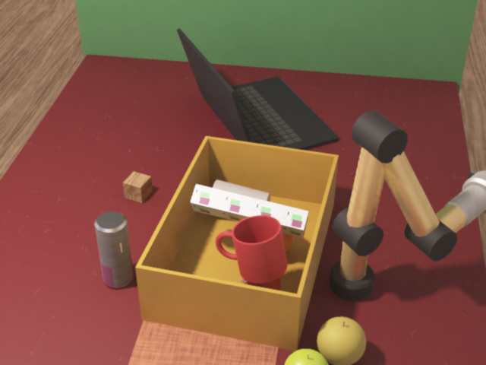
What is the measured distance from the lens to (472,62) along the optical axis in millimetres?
3718

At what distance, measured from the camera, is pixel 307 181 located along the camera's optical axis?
144.0cm

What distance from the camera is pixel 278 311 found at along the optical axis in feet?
3.704

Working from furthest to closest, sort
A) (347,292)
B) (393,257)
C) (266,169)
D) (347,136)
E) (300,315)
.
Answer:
(347,136), (266,169), (393,257), (347,292), (300,315)

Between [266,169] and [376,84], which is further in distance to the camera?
[376,84]

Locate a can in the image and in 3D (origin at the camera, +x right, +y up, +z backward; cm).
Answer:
(114, 249), at (-21.2, -11.1, -122.4)

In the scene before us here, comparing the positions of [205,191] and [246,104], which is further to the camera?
[246,104]

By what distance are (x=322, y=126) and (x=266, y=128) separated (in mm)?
125

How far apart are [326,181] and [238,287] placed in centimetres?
38.6

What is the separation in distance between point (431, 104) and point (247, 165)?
56.6cm

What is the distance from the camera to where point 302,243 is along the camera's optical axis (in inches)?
53.97

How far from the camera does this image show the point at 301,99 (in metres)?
1.769

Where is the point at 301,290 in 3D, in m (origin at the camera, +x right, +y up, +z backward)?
(0.087, -0.161, -1.113)

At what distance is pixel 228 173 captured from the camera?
4.849ft

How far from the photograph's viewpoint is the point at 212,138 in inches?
56.68

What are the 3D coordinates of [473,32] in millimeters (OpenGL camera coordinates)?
(1239, 806, -3993)

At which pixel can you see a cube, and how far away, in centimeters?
(137,187), 144.8 centimeters

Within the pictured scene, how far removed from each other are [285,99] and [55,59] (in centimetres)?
226.6

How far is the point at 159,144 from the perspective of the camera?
1634 mm
